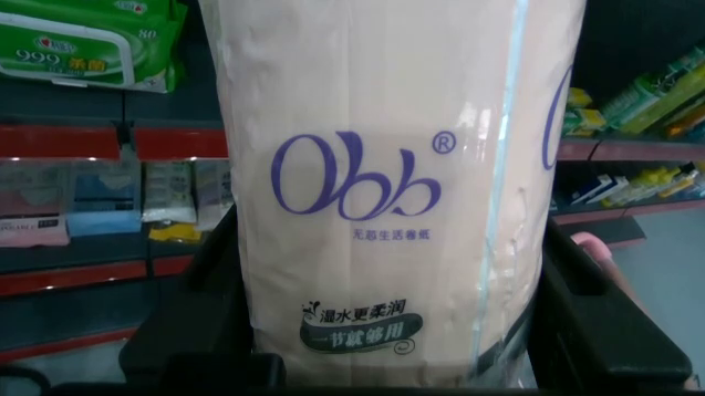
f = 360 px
From the viewpoint of this photo, the spot at pixel column 62, row 93 is 38.1 centimetres away.
The depth of the spot at pixel column 577, row 115 is 71.8 centimetres.
Going straight from the spot at pixel column 113, row 233 to the spot at pixel column 65, row 76 covers 43.8 centimetres.
The segment joining the spot at pixel column 84, row 343 and the spot at pixel column 62, row 93 has a length of 86.5 centimetres.
From the camera, the spot at pixel column 113, row 233 is more distant than the spot at pixel column 23, row 125 by 35.9 centimetres.
The spot at pixel column 65, row 76 lies at roughly 36.8 centimetres from the camera.
Between the spot at pixel column 168, row 51 and the spot at pixel column 84, row 343, the one more in the foreground is the spot at pixel column 168, row 51.
